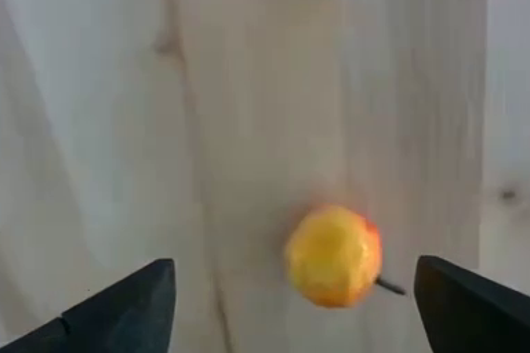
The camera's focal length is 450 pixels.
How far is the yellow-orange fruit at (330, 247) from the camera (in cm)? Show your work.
Actual size ≈ 3.3 cm
Edges: (314, 208), (354, 305)
Size in pixels = √((354 − 314)² + (305 − 208)²) = 105 px
Depth = focal length × actual size / size in pixels = 450 × 3.3 / 105 = 14.1 cm
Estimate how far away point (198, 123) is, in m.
0.140
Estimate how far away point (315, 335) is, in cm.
17.5
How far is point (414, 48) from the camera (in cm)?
13.3
